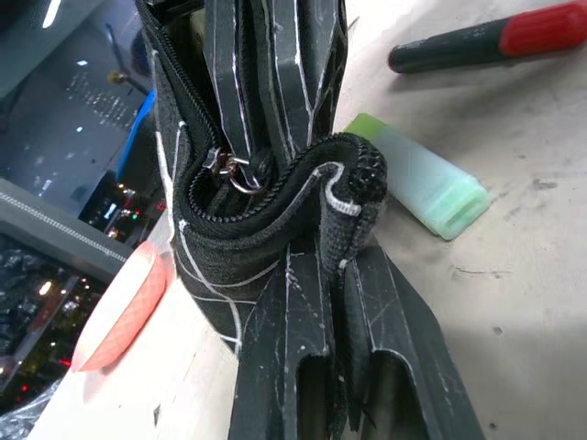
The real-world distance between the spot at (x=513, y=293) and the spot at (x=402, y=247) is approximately 0.048 metres.
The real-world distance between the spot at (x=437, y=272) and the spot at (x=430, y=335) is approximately 0.069 metres.
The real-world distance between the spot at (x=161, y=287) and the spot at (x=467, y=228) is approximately 0.328 metres.
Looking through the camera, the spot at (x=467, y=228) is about 0.126 metres away.
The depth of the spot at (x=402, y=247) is 0.144 metres.
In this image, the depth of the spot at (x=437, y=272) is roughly 0.125 metres.
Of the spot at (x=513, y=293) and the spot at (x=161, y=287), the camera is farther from the spot at (x=161, y=287).
